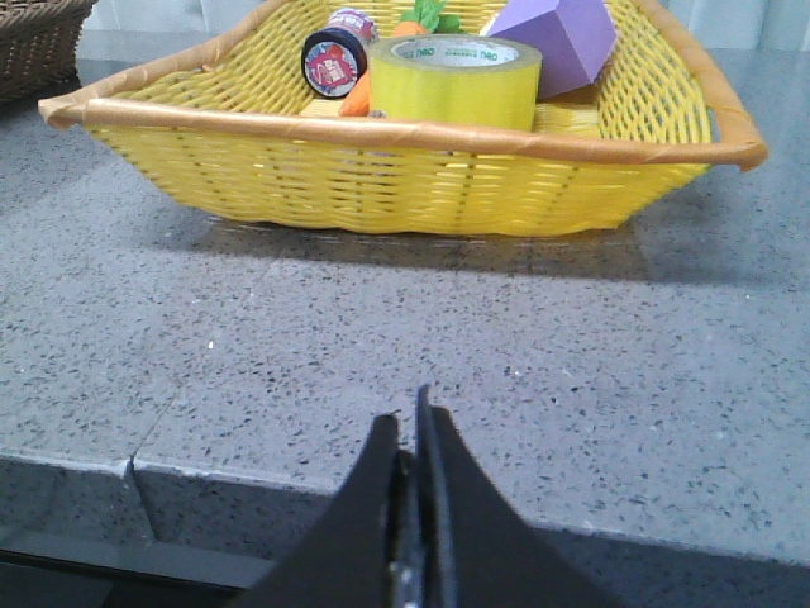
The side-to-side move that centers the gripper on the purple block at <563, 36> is 10.1 cm right.
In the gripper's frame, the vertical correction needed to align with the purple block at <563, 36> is 8.2 cm up.
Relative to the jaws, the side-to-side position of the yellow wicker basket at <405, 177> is 0.2 cm left.
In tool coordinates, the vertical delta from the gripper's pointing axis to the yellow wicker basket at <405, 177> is 2.2 cm up.
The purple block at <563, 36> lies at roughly 40.9 cm from the camera.
